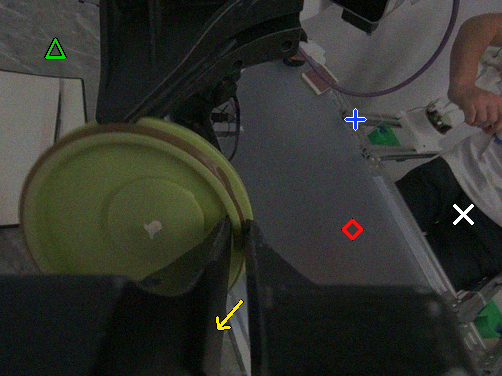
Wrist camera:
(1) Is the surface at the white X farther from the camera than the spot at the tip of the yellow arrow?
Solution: Yes.
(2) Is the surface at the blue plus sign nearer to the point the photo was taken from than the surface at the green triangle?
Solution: No.
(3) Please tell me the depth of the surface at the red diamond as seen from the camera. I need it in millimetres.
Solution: Roughly 621 millimeters from the viewpoint.
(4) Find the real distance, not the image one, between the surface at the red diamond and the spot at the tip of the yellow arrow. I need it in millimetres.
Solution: 551 millimeters or so.
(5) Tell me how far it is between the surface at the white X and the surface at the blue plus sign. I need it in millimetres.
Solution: 423 millimeters or so.
